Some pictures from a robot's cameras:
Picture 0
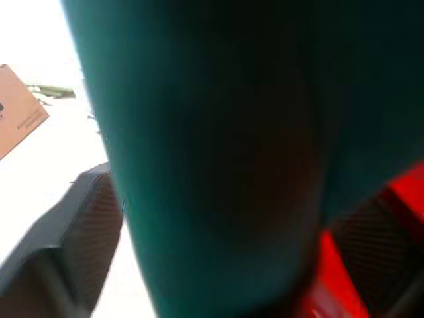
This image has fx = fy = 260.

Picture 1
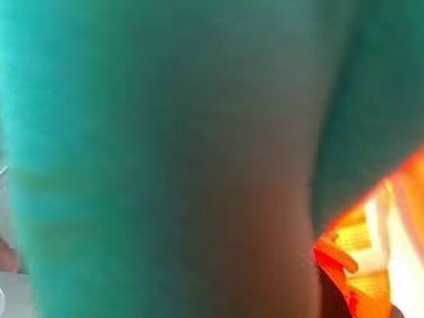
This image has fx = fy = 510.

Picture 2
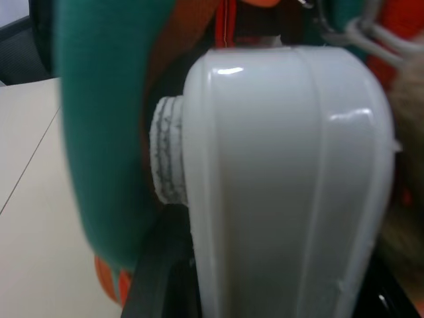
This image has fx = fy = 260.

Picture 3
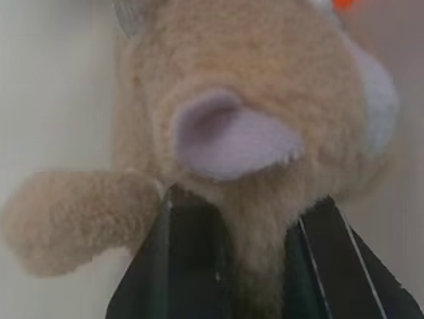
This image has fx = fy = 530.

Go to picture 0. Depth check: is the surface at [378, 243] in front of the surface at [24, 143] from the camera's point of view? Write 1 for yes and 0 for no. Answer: 1
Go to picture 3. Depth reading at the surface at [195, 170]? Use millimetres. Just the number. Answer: 75
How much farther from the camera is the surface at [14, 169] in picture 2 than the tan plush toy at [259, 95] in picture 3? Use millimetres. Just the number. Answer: 256
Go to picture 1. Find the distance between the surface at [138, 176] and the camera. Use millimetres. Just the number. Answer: 53
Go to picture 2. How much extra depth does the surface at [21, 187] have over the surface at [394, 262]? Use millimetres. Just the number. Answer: 247
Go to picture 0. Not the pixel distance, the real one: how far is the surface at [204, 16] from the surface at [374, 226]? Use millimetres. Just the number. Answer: 63
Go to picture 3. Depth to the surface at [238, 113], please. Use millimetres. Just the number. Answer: 75
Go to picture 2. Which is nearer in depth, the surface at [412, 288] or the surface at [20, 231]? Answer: surface at [412, 288]
